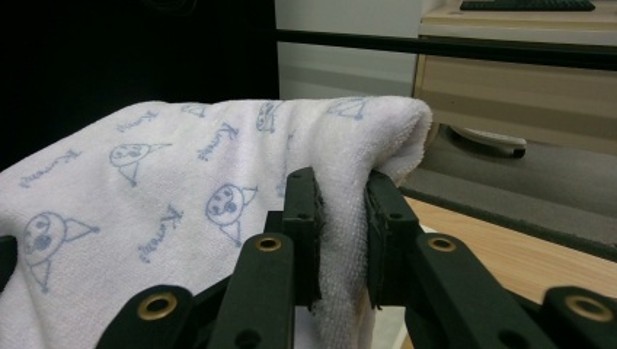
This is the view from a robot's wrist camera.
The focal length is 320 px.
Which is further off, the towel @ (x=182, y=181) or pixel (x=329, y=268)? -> the towel @ (x=182, y=181)
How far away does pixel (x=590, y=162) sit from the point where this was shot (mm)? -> 1611 millimeters
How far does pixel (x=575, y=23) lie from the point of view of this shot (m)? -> 0.979 meters
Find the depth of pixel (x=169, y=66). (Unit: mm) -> 1060 millimeters
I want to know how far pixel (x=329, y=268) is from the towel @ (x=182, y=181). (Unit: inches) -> 3.0 inches
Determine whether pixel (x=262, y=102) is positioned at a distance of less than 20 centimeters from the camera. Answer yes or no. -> yes
